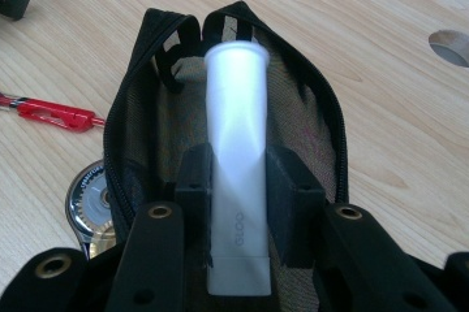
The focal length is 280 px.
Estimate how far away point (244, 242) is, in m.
0.094
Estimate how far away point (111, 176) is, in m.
0.100
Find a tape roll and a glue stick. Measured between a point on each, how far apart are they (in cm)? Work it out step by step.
Tape roll: at (87, 206), depth ~ 15.4 cm
Glue stick: at (237, 161), depth ~ 10.0 cm
Gap in the image plane ~ 8.0 cm
Depth gap = 15.4 - 10.0 = 5.4 cm
Straight-line distance = sqrt(gap in the image plane**2 + depth gap**2) = sqrt(8.0**2 + 5.4**2) = 9.7 cm
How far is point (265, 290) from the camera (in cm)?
9.3
